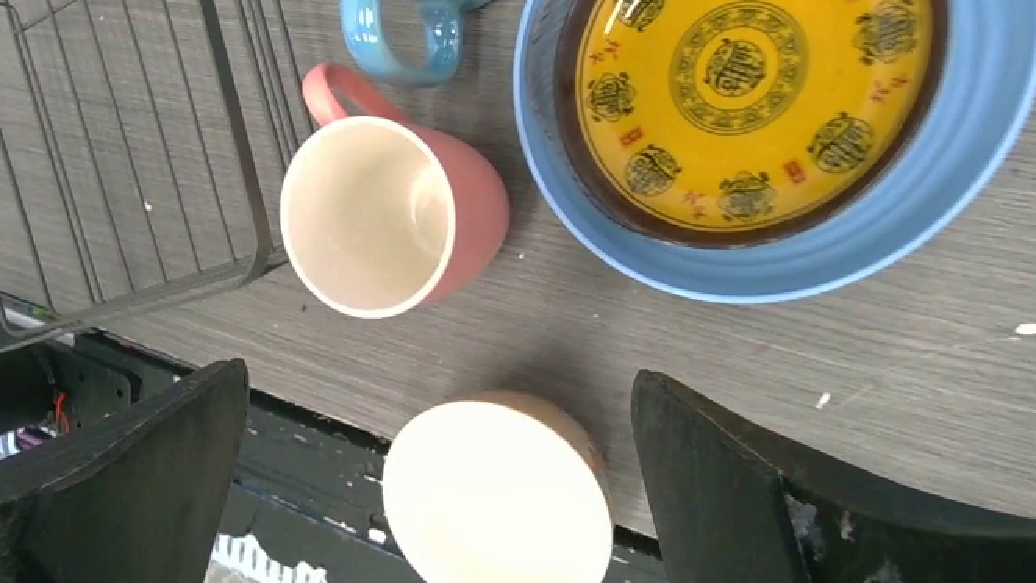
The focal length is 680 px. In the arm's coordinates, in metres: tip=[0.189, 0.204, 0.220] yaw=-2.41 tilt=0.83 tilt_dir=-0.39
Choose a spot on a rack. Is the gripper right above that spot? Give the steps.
Rack: pixel (82, 100)
Going straight down, the gripper lands at: (620, 283)
Gap right in the picture: about -0.373 m
Gap up in the picture: about 0.107 m
Picture right, in the arm's axes = (cos(yaw), sin(yaw)) = (cos(-2.41), sin(-2.41)) = (-0.744, -0.668)
Picture up, in the arm's axes = (-sin(yaw), cos(yaw)) = (0.668, -0.744)
Move = gap right * picture right + gap up * picture up = -0.373 * (-0.744, -0.668) + 0.107 * (0.668, -0.744) = (0.349, 0.170) m
Target = tip + move = (0.189, 0.204) + (0.349, 0.170) = (0.538, 0.374) m
Length of the move = sqrt(0.349^2 + 0.170^2) = 0.388 m
Lined up (within 0.02 m)? 0.388 >= 0.02, so no
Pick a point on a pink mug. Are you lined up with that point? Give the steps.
Pink mug: pixel (396, 194)
Going straight down, the gripper lands at: (620, 283)
Gap right in the picture: about -0.113 m
Gap up in the picture: about 0.043 m
Picture right, in the arm's axes = (cos(yaw), sin(yaw)) = (cos(-2.41), sin(-2.41)) = (-0.744, -0.668)
Picture up, in the arm's axes = (-sin(yaw), cos(yaw)) = (0.668, -0.744)
Move = gap right * picture right + gap up * picture up = -0.113 * (-0.744, -0.668) + 0.043 * (0.668, -0.744) = (0.113, 0.043) m
Target = tip + move = (0.189, 0.204) + (0.113, 0.043) = (0.302, 0.247) m
Length of the move = sqrt(0.113^2 + 0.043^2) = 0.121 m
Lined up (within 0.02 m)? 0.121 >= 0.02, so no
